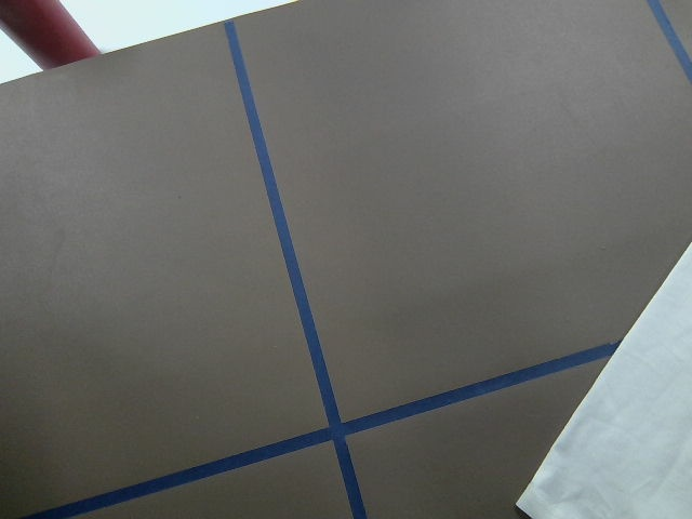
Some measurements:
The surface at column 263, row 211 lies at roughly 446 millimeters from the camera.
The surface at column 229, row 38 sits 489 millimeters from the camera.
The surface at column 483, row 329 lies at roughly 414 millimeters from the camera.
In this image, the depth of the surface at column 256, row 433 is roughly 401 millimeters.
